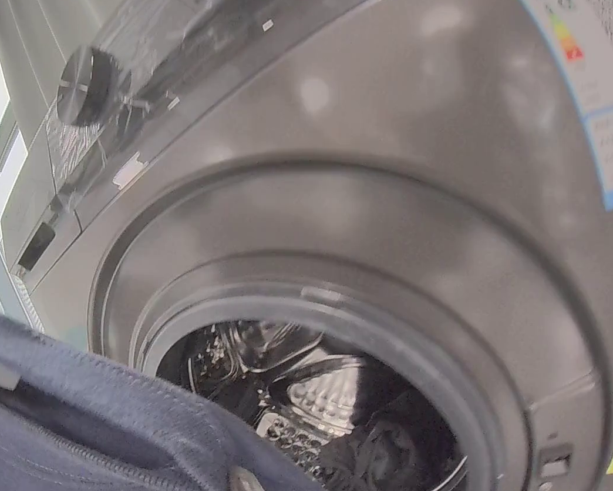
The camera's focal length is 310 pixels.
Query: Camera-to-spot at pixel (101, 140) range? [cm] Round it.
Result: Around 18 cm
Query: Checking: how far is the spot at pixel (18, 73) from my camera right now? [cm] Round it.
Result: Around 86 cm
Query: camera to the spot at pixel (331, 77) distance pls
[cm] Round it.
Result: Around 14 cm
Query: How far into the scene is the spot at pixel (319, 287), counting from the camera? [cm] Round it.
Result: Around 17 cm
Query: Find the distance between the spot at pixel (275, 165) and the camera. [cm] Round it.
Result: Around 16 cm
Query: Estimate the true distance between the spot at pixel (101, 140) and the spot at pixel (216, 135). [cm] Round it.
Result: Around 9 cm
